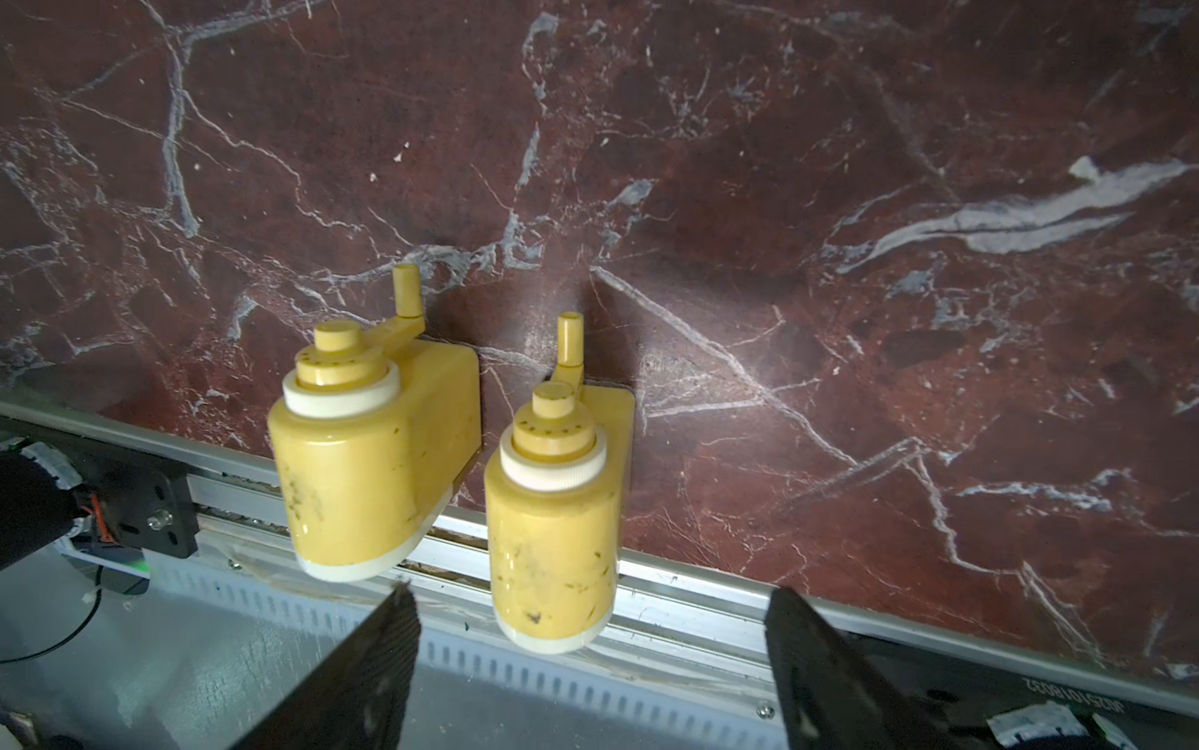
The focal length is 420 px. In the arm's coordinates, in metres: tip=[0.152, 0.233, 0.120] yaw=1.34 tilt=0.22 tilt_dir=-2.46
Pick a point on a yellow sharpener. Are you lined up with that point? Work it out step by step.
Yellow sharpener: pixel (372, 423)
Where the gripper would land: (615, 492)
Gap right in the image ≈ -0.080 m
Gap up in the image ≈ 0.017 m
Image right, in the arm's axes = (cos(yaw), sin(yaw)) = (cos(1.34), sin(1.34)) = (0.229, 0.973)
Image up, in the arm's axes = (-sin(yaw), cos(yaw)) = (-0.973, 0.229)
Move = gap right × image right + gap up × image up = -0.080 × (0.229, 0.973) + 0.017 × (-0.973, 0.229) = (-0.035, -0.074) m
Goal = tip + move = (0.152, 0.233) + (-0.035, -0.074) = (0.117, 0.159) m
Distance to move = √((-0.035)² + (-0.074)²) = 0.082 m
Lined up (within 0.02 m)? 0.082 ≥ 0.02, so no
